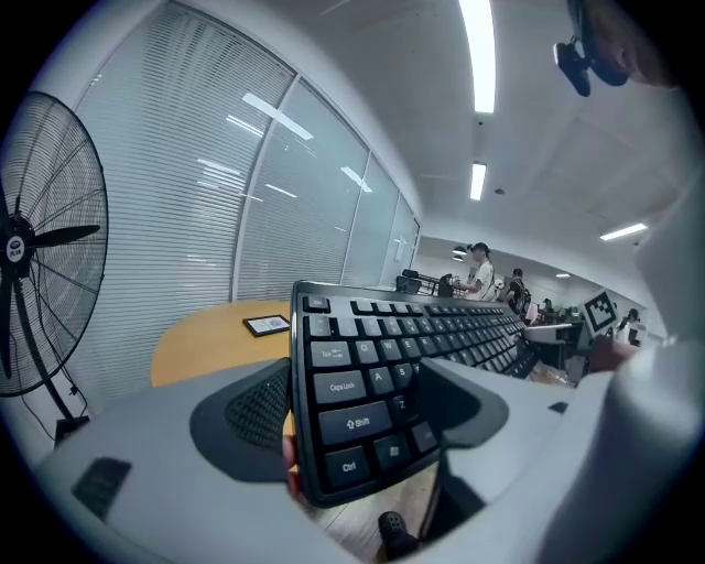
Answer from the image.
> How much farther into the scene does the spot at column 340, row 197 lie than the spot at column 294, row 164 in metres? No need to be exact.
0.5
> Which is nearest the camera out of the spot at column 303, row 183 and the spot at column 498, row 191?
spot at column 303, row 183
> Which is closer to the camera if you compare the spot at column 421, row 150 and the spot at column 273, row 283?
spot at column 273, row 283
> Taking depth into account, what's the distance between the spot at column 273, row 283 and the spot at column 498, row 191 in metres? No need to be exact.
3.8
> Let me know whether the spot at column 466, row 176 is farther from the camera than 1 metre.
yep
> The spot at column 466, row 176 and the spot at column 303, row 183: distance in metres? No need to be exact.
3.0
